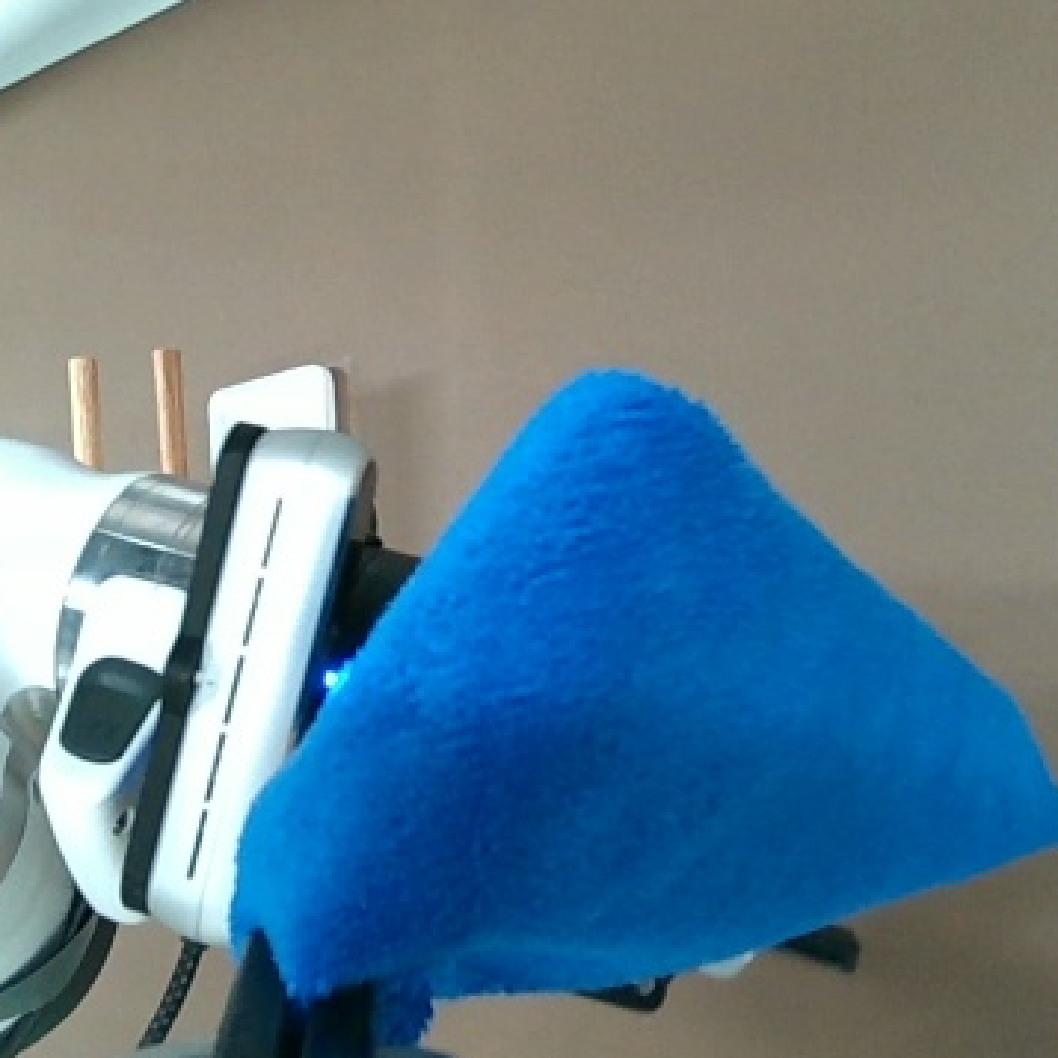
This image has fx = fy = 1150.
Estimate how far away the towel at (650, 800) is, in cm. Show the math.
True span ≈ 7.7 cm
Opposite edges: (467, 993), (863, 576)
Apparent span = √((863 - 467)² + (993 - 576)²) = 575 px
Distance from the camera = focal length × true span / apparent span = 1150 × 7.7 / 575 = 15.4 cm
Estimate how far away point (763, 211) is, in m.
0.518
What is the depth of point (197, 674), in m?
0.261
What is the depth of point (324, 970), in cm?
14.1
